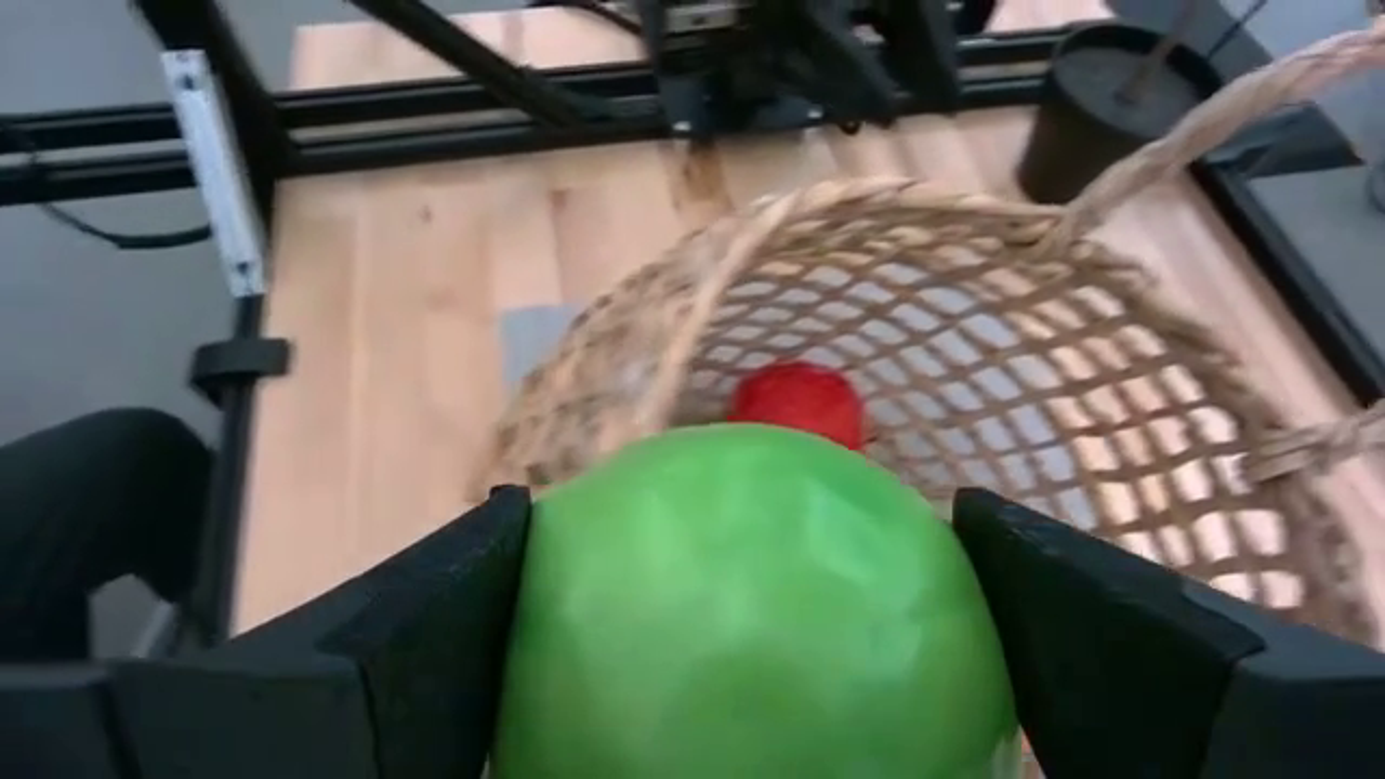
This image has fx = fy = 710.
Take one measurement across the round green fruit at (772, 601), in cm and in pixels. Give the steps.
Actual size ≈ 5.9 cm
Edge pixels: (520, 601), (985, 601)
Apparent size = 985 − 520 = 465 px
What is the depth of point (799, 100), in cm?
57.2
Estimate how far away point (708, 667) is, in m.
0.073
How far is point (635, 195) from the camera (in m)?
0.531
